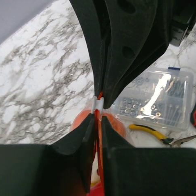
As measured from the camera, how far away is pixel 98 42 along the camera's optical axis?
3.92 inches

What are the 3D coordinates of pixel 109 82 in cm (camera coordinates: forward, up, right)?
(12.2, 1.2, 0.9)

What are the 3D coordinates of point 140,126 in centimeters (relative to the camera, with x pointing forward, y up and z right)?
(35.0, -6.4, 9.5)

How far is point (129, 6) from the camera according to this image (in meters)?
0.062

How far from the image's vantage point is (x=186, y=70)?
397mm

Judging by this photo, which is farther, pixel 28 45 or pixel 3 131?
pixel 28 45

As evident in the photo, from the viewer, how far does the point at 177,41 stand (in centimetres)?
11.7

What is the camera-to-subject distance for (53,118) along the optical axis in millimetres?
418

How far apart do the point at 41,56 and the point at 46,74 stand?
76mm

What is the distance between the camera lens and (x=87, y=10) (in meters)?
0.082

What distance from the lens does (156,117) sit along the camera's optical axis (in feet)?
1.178

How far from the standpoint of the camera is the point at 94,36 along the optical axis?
0.097 meters

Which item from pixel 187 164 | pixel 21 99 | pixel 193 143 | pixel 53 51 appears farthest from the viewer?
pixel 53 51

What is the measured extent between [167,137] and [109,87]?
0.900 feet

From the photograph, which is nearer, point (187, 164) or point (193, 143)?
point (187, 164)

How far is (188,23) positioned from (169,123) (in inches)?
11.70

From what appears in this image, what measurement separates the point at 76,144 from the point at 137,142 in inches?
11.64
